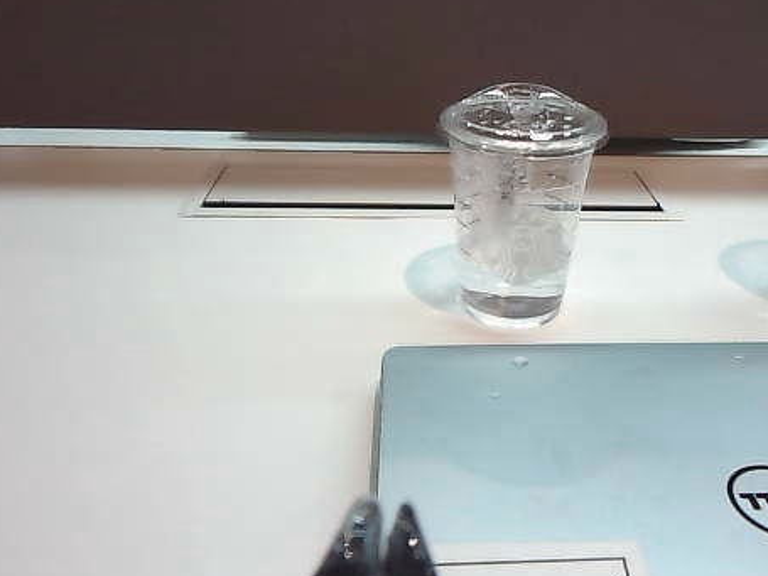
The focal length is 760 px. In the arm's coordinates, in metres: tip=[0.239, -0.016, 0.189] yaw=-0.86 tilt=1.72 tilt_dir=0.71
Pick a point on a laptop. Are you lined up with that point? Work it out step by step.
Laptop: at (701, 483)
Spot straight below the gripper: below the picture
Offset right in the picture ≈ 0.109 m
Offset up in the picture ≈ 0.187 m
Picture right, in the arm's axes = (cos(yaw), sin(yaw)) = (cos(-0.86), sin(-0.86)) = (0.652, -0.758)
Picture up, in the arm's axes = (-sin(yaw), cos(yaw)) = (0.758, 0.652)
Move = offset right × picture right + offset up × picture up = 0.109 × (0.652, -0.758) + 0.187 × (0.758, 0.652) = (0.213, 0.039) m
Goal = tip + move = (0.239, -0.016) + (0.213, 0.039) = (0.452, 0.023) m
Length of the move = √(0.213² + 0.039²) = 0.217 m
Lined up (within 0.02 m)? 0.217 ≥ 0.02, so no
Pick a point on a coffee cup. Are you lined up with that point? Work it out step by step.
Coffee cup: at (524, 227)
Spot straight below the gripper: below the picture
Offset right in the picture ≈ 0.043 m
Offset up in the picture ≈ 0.322 m
Picture right, in the arm's axes = (cos(yaw), sin(yaw)) = (cos(-0.86), sin(-0.86)) = (0.652, -0.758)
Picture up, in the arm's axes = (-sin(yaw), cos(yaw)) = (0.758, 0.652)
Move = offset right × picture right + offset up × picture up = 0.043 × (0.652, -0.758) + 0.322 × (0.758, 0.652) = (0.272, 0.177) m
Goal = tip + move = (0.239, -0.016) + (0.272, 0.177) = (0.511, 0.161) m
Length of the move = √(0.272² + 0.177²) = 0.325 m
Lined up (within 0.02 m)? 0.325 ≥ 0.02, so no
